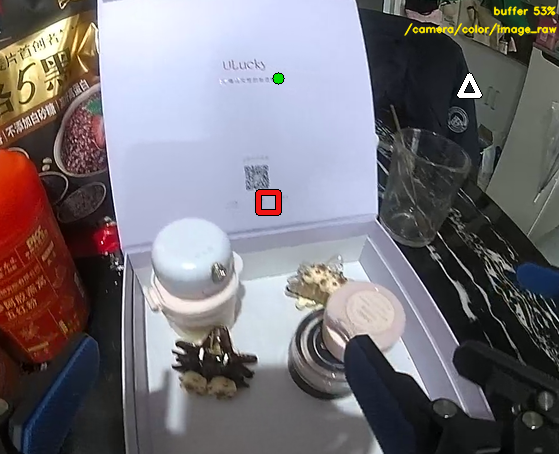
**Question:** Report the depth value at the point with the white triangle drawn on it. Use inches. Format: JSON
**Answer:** {"estimate_in": 22.8}

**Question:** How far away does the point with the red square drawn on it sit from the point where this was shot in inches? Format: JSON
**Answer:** {"estimate_in": 10.8}

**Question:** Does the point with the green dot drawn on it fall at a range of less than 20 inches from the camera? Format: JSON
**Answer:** {"estimate": true}

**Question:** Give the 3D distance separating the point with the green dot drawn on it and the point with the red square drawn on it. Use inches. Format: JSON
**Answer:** {"estimate_in": 3.9}

